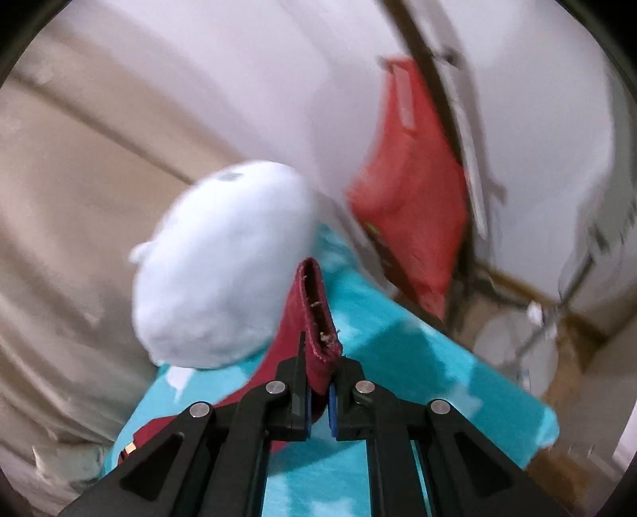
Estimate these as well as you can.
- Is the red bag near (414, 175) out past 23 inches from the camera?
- No
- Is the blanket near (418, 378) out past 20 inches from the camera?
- No
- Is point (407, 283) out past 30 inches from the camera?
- No
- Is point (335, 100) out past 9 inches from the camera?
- Yes
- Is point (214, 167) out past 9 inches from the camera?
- Yes
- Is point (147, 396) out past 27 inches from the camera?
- No
